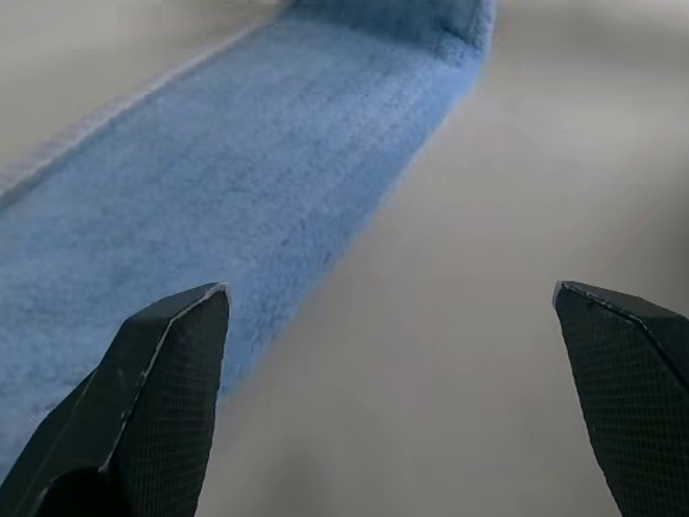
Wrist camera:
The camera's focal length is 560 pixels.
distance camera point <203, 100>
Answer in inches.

9.5 inches

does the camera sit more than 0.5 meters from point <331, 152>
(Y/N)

N

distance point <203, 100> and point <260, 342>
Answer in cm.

12.7 centimeters

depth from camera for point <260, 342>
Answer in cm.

16.5 centimeters

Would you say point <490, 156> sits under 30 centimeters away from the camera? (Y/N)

Y

